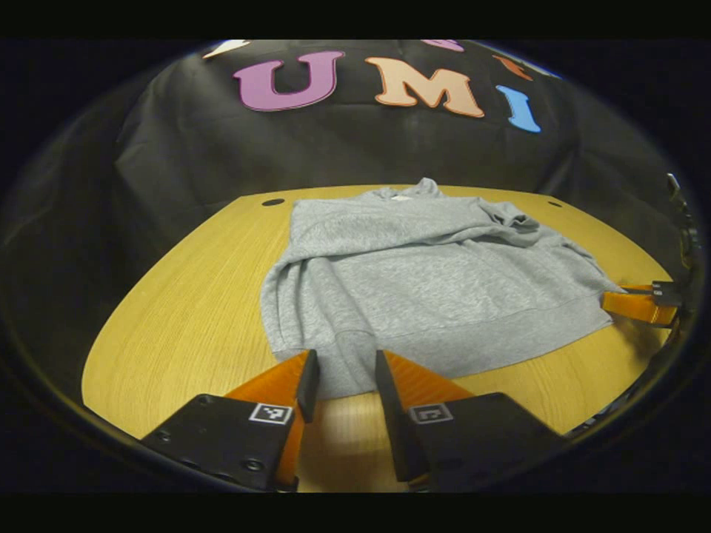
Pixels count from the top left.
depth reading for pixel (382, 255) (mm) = 265
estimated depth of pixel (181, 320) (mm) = 188
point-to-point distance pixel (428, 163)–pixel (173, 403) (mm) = 794
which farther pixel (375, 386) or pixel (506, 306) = pixel (506, 306)
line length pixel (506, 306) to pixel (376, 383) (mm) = 143
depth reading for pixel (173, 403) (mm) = 107
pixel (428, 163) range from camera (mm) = 634
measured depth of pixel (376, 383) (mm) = 124
